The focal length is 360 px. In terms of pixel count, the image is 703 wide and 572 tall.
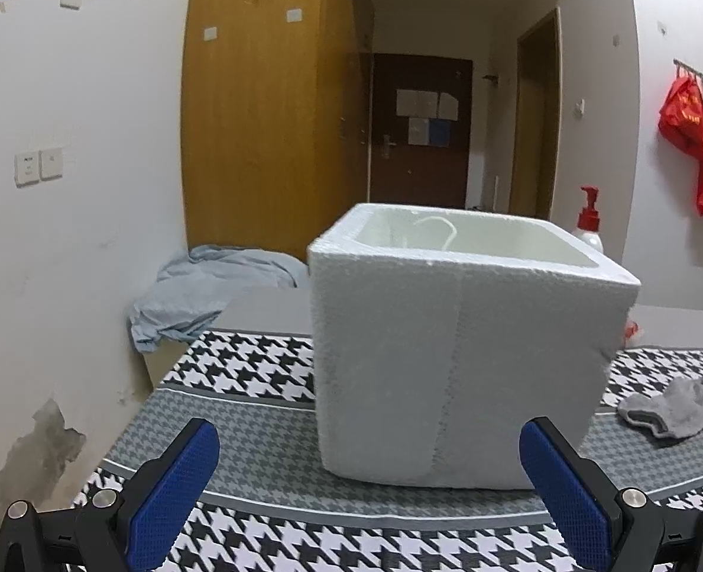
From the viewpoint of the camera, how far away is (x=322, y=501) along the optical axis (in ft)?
0.704

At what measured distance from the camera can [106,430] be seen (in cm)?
96.1

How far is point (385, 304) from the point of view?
176 millimetres

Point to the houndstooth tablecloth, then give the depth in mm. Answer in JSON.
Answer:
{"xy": [366, 565], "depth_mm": 167}

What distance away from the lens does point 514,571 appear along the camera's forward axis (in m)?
0.151

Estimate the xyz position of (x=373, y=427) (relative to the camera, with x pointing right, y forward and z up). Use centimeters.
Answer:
(1.3, 20.5, -8.4)

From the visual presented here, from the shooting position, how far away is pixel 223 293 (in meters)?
1.175

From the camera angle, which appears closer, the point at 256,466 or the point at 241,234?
the point at 256,466

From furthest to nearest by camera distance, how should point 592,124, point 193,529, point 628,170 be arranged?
point 592,124, point 628,170, point 193,529

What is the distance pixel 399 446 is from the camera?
208 mm

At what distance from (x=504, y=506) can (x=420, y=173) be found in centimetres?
383.0

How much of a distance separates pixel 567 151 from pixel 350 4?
1.550 meters

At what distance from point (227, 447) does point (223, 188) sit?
4.439ft

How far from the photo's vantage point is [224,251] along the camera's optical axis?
1466mm

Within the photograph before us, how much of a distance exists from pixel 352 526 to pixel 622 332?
0.663 feet

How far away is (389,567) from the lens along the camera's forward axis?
0.542 ft

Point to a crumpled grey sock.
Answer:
(667, 408)

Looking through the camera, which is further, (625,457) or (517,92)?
(517,92)

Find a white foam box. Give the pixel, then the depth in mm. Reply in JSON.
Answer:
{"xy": [460, 352], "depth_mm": 178}

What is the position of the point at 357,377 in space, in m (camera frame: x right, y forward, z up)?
(0.003, 0.194, -0.050)
